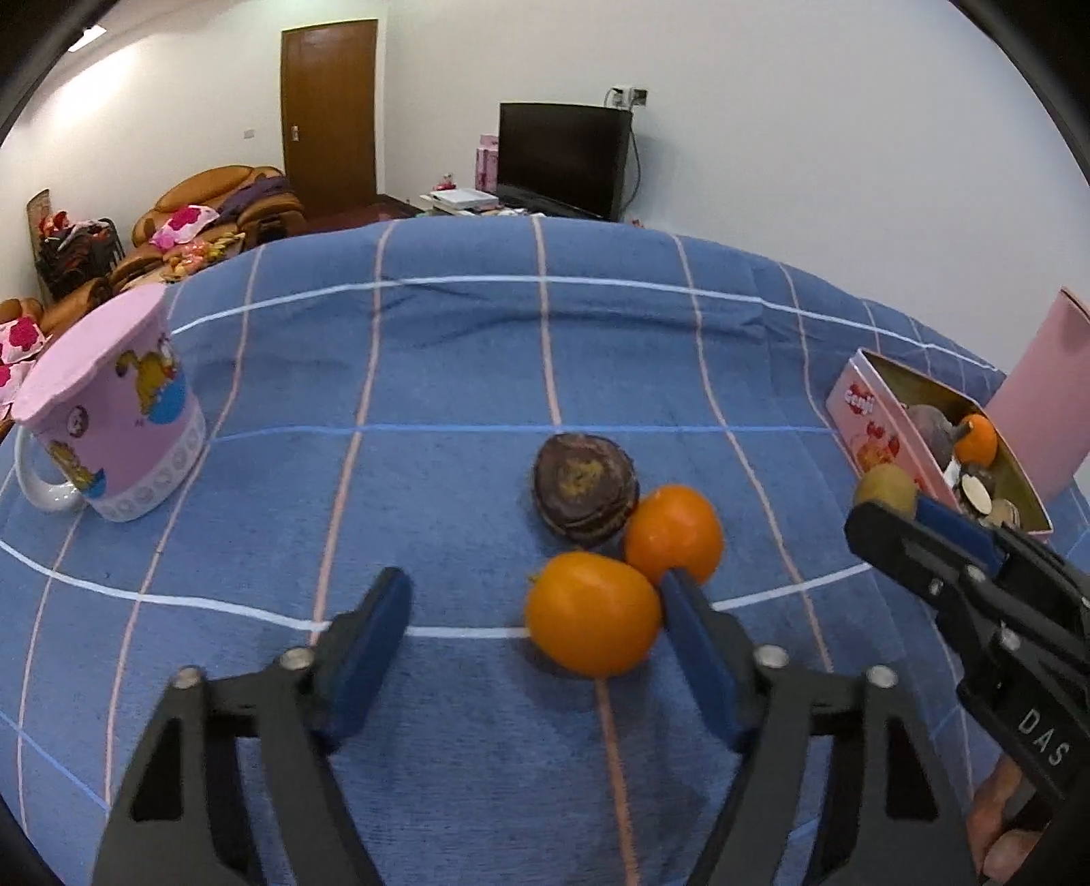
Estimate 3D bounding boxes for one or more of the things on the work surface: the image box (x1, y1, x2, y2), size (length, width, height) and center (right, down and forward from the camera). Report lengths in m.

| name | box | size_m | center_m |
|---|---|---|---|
| dark brown round object | [532, 433, 639, 547] | [0.035, 0.035, 0.023] | [0.013, 0.019, 0.148] |

